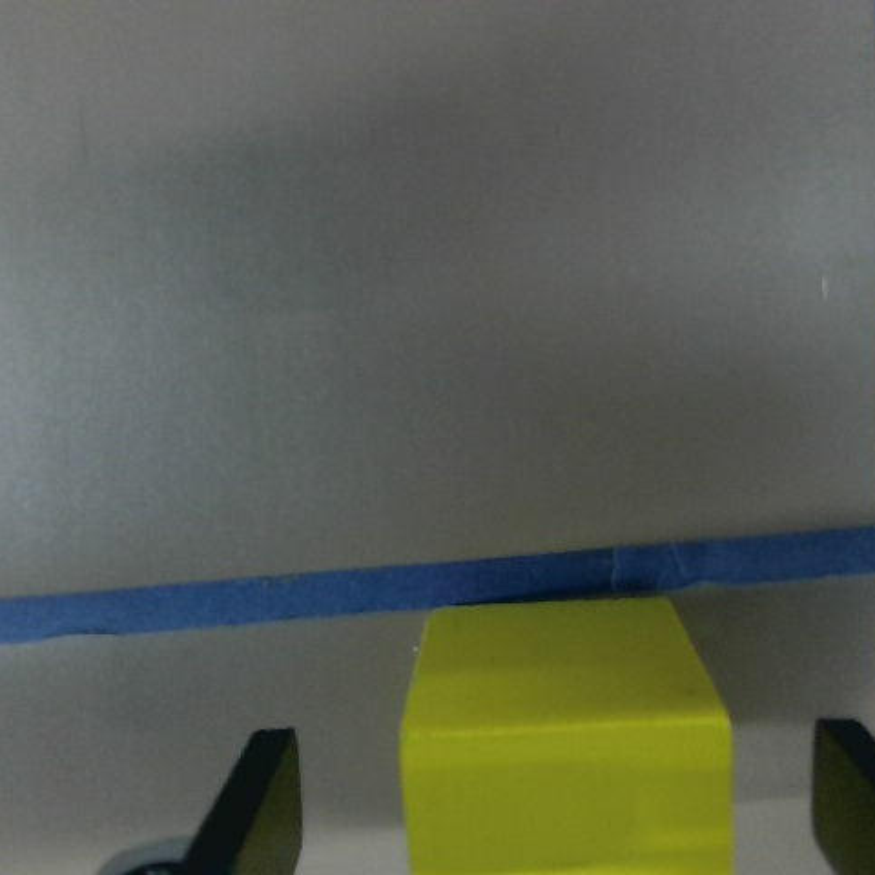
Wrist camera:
tool-frame up/down offset to the block at (566, 724) = 1.9 centimetres up
the block at (566, 724) observed depth = 12.5 centimetres
